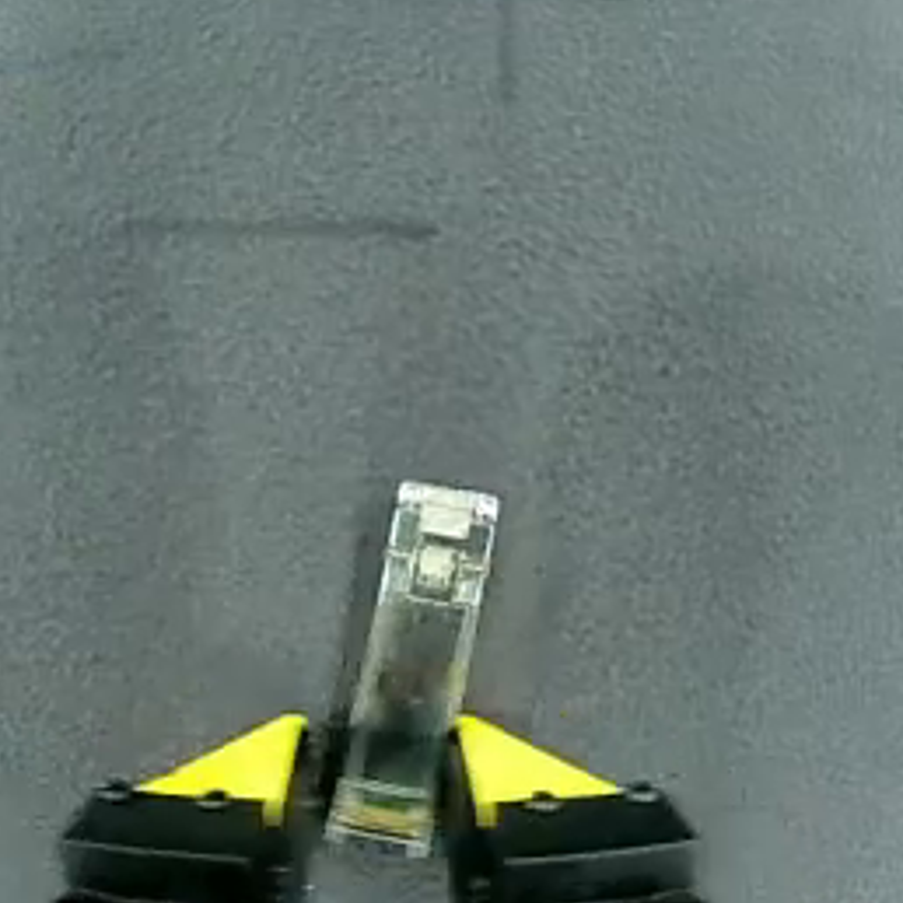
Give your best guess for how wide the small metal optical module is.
15 millimetres
